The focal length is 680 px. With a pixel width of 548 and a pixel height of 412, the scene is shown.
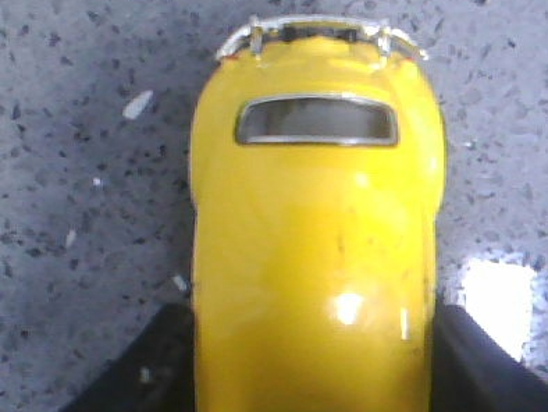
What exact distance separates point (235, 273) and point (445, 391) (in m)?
0.033

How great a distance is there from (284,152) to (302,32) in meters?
0.025

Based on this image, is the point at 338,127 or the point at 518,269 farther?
the point at 518,269

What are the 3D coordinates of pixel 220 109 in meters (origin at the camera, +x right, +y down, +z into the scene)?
(-0.008, -0.015, 0.106)

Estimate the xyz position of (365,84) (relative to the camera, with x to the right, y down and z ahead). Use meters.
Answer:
(0.014, -0.018, 0.102)

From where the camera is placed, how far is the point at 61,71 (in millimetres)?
154

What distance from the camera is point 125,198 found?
0.494 feet

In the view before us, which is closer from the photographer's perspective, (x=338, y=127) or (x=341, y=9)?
(x=338, y=127)

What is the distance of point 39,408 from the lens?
0.150m

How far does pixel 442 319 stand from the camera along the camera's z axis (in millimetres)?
103

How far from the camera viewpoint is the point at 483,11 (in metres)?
0.150

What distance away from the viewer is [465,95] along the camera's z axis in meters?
0.149

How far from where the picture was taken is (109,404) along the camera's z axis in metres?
0.082

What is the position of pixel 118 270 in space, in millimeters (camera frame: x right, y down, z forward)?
(-33, 14, 150)

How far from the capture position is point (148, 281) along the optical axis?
149 millimetres

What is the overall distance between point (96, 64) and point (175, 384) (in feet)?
0.281

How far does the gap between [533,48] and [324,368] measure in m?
0.094

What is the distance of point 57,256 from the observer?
152 mm

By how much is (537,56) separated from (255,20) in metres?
0.063

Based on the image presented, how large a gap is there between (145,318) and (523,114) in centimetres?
9.3

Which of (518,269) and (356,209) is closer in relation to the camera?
(356,209)
